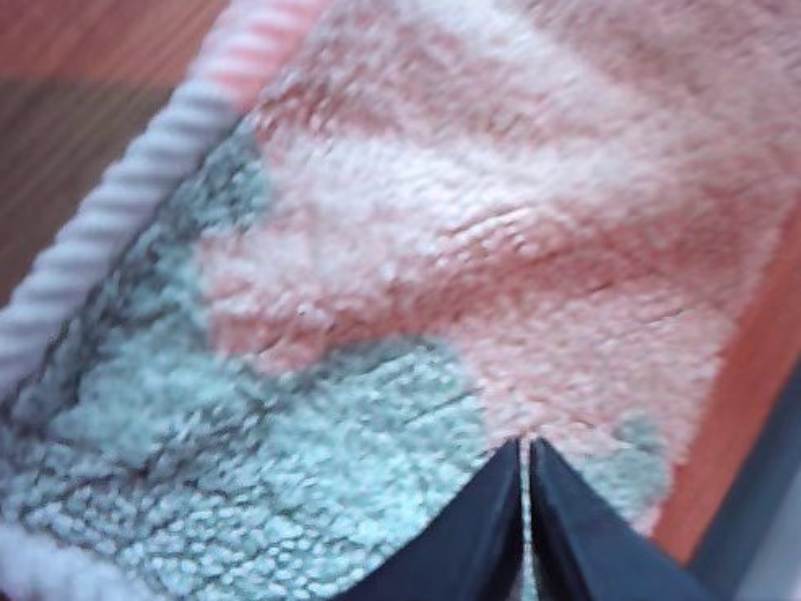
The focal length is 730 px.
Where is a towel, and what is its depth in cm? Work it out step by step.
Position in the image: (491, 220)
Endpoints: (258, 97), (691, 459)
Apparent span = sqrt((691 - 258)**2 + (459 - 97)**2) = 564 px
Physical span ~ 13.2 cm
Depth = focal length * physical span / apparent span = 730 * 13.2 / 564 = 17.1 cm
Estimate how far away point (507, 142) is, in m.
0.171
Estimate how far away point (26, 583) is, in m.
0.128
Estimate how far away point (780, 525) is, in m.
0.201
